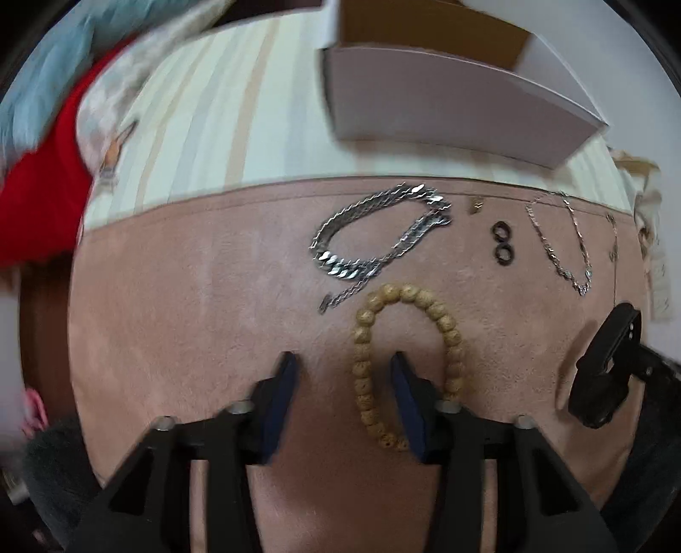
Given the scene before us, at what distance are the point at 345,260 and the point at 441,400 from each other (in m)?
0.083

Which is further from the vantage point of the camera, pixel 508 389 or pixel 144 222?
pixel 144 222

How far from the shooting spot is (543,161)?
0.477 ft

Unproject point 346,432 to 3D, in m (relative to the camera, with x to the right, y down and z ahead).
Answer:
(0.002, 0.075, 0.123)

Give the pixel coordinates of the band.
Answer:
[605, 374]

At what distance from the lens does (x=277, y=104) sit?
156 millimetres

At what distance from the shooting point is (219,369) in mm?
129

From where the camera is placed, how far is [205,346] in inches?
5.17

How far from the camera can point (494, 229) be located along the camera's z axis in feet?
0.451

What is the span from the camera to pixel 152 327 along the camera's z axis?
13.3 centimetres

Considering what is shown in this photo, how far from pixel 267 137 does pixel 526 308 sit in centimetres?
20.0

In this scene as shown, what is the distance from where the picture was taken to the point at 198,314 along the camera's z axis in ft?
0.440

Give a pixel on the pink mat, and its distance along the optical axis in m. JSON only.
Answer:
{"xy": [170, 298], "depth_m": 0.136}

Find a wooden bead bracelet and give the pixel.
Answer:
[453,340]

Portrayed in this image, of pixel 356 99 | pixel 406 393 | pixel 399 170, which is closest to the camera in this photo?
pixel 406 393

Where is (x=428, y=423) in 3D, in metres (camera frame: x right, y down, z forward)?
(0.028, 0.044, 0.074)

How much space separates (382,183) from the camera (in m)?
0.143

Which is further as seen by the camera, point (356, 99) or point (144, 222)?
point (144, 222)

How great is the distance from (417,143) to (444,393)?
15.3cm

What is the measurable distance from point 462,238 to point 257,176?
129mm
